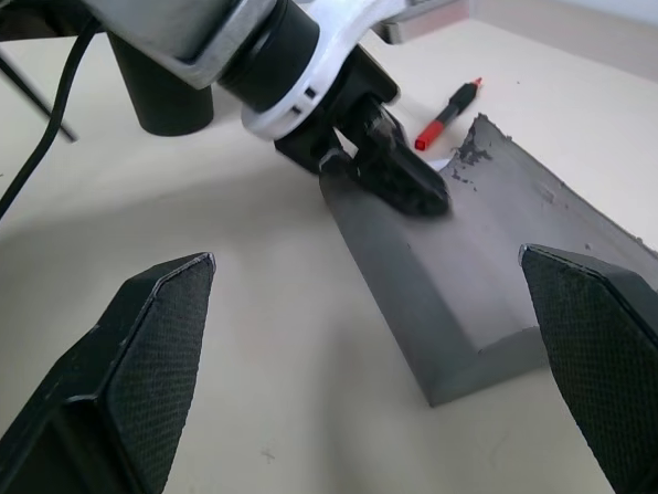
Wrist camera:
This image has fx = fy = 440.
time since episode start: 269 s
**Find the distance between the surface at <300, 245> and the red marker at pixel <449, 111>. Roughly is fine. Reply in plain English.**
The red marker at pixel <449, 111> lies at a distance from the surface at <300, 245> of about 188 millimetres.

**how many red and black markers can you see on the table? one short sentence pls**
There is one red and black marker.

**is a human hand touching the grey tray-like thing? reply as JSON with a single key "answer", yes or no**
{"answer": "no"}

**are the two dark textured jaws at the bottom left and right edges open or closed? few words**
Open, spread apart

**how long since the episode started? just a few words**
269 s

